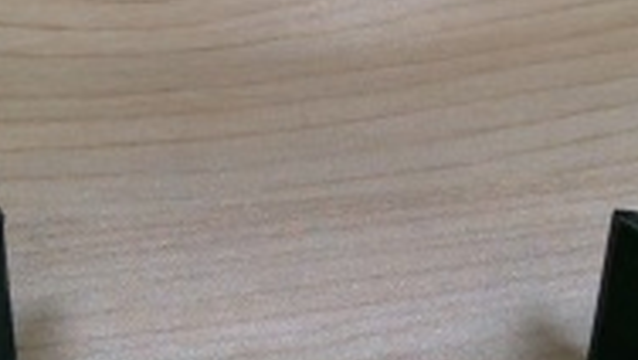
- Depth-wise, how much farther is the point at x=534, y=5 than the point at x=507, y=351?
- 1.4 inches
- Which of these is closer to the viewer: the point at x=232, y=341 or the point at x=341, y=52?
- The point at x=232, y=341
- Give me the range from the camera to the point at x=361, y=283.
- 4.3 inches
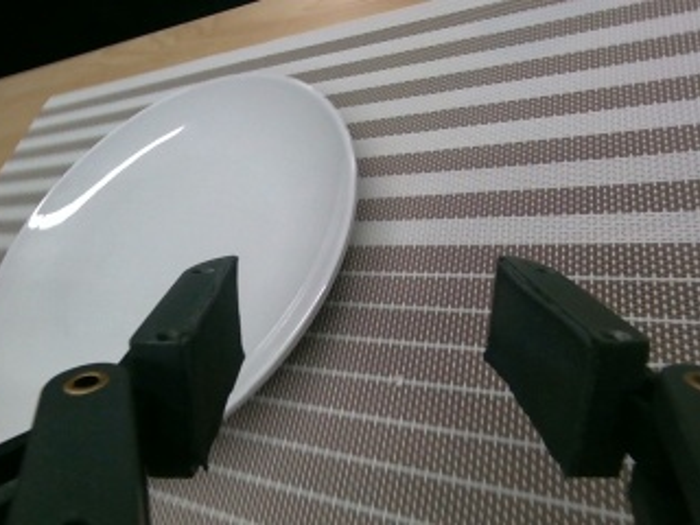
- Depth-wise, how much farther is the point at x=386, y=493 than the point at x=683, y=436?
- 3.0 inches
- Give me the range from the camera to the point at x=134, y=173.
- 10.2 inches
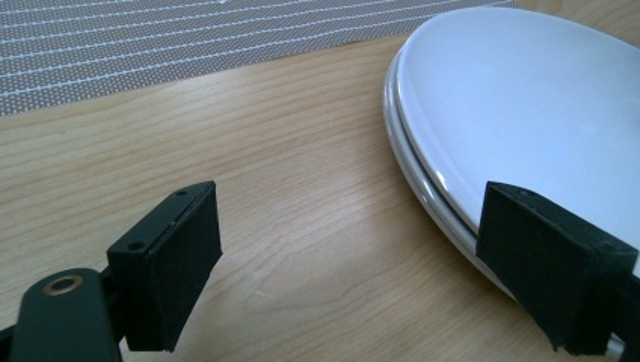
- Depth-wise, how much farther is the point at x=276, y=284 than the point at x=133, y=255?
- 2.3 inches
- Give me the range from the camera to the point at x=452, y=104.
- 6.7 inches
